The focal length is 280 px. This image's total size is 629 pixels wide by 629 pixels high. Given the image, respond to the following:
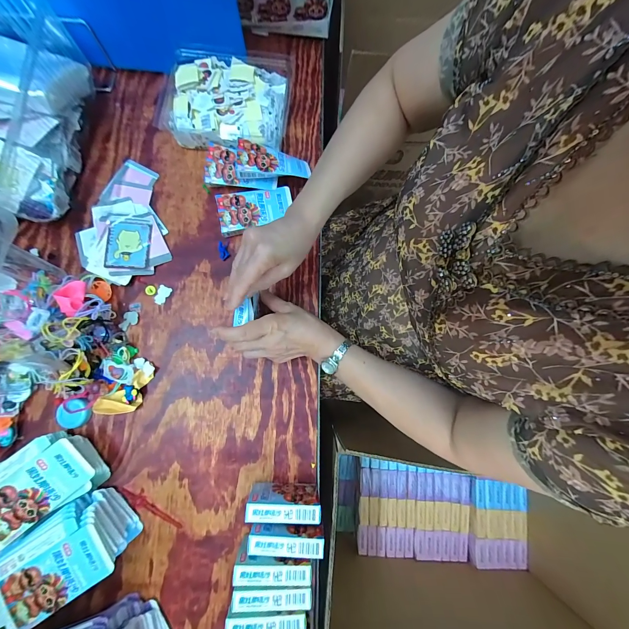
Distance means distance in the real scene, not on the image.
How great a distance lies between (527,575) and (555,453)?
2.581 feet

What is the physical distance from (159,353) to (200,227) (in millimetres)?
218

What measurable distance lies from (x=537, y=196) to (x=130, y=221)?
53.5 cm

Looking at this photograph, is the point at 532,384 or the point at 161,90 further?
the point at 161,90

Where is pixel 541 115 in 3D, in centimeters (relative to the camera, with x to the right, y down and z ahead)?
(13.7, -12.1, 17.1)

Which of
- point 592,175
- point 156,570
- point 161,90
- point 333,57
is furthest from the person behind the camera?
point 333,57

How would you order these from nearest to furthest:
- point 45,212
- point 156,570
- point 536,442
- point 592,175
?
1. point 592,175
2. point 536,442
3. point 156,570
4. point 45,212

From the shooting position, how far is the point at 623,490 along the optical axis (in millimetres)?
170

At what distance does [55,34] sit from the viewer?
1.562 feet

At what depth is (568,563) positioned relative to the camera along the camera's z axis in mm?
653

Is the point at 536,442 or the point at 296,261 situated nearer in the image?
the point at 536,442

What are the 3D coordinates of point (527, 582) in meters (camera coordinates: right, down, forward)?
(0.497, 0.623, 0.659)

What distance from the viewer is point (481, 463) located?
28.8 cm

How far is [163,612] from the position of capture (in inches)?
15.02

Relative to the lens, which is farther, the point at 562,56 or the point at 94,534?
the point at 94,534

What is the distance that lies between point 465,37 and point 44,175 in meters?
0.585

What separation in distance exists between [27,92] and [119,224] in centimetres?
20.7

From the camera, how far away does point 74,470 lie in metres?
0.369

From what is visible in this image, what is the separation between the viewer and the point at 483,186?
7.89 inches

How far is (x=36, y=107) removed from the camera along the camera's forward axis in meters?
0.425

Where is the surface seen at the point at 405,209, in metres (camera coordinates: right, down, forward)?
(0.085, -0.099, 0.265)

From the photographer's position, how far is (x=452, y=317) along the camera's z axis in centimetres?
22.5

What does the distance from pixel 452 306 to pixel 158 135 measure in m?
0.575
